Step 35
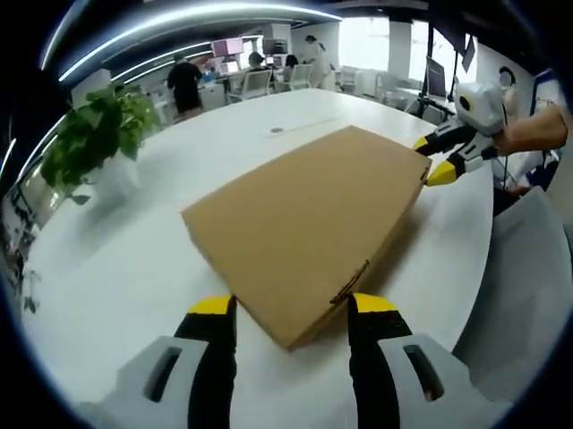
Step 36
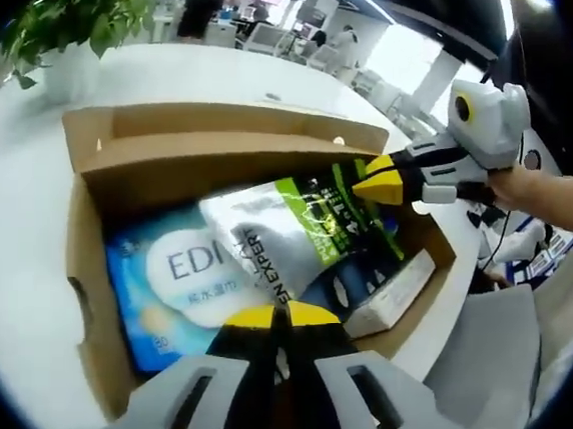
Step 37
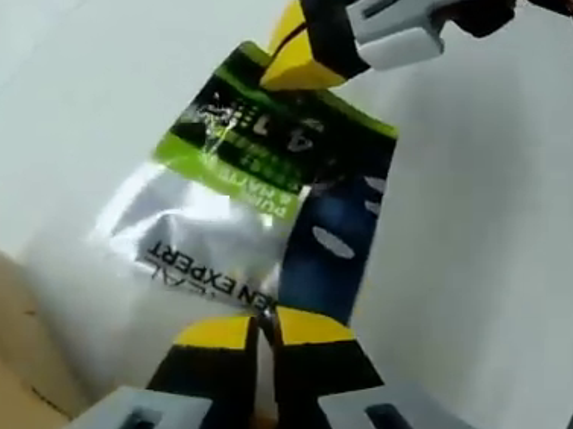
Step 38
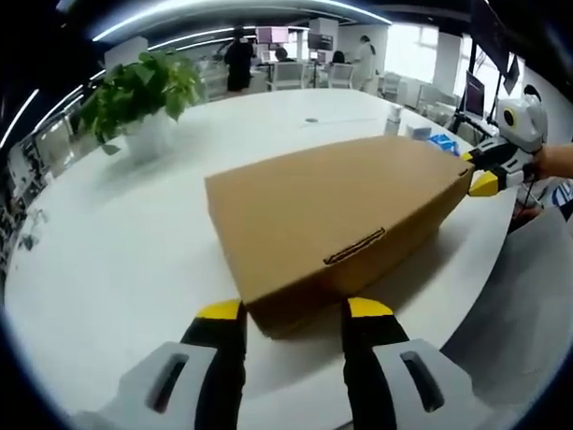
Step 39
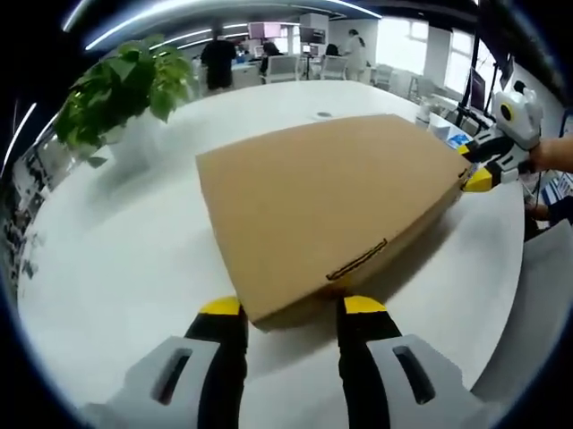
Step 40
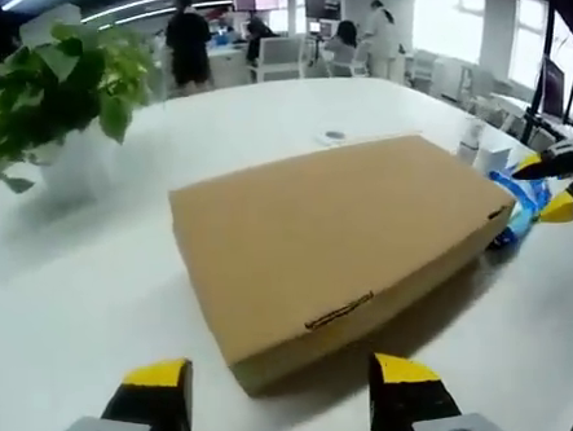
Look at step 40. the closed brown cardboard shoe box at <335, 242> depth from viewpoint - 16.0 cm
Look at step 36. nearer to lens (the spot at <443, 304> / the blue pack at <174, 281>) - The blue pack at <174, 281>
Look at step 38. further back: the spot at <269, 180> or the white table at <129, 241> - The white table at <129, 241>
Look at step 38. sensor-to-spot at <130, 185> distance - 35.7 cm
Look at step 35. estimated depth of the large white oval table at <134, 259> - 22.3 cm
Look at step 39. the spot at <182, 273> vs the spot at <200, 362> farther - The spot at <182, 273>
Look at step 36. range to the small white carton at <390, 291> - 14.2 cm
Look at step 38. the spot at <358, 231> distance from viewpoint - 10.0 cm
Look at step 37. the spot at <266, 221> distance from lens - 16.5 cm
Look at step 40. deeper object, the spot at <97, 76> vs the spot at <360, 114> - The spot at <360, 114>
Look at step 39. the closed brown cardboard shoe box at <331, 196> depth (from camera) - 11.7 cm
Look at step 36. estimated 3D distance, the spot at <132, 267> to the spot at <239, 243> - 7.7 cm
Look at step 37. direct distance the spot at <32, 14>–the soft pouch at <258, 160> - 34.3 cm
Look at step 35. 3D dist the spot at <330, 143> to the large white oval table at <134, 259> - 35.0 cm
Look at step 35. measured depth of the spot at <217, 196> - 16.2 cm
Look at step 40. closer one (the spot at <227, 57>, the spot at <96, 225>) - The spot at <96, 225>
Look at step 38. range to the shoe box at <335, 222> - 10.7 cm
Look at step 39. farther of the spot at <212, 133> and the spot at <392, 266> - The spot at <212, 133>
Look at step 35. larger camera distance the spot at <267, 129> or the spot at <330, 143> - The spot at <267, 129>
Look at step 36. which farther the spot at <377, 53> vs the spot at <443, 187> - The spot at <377, 53>
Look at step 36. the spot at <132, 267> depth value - 11.1 cm
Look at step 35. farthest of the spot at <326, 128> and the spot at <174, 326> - The spot at <326, 128>
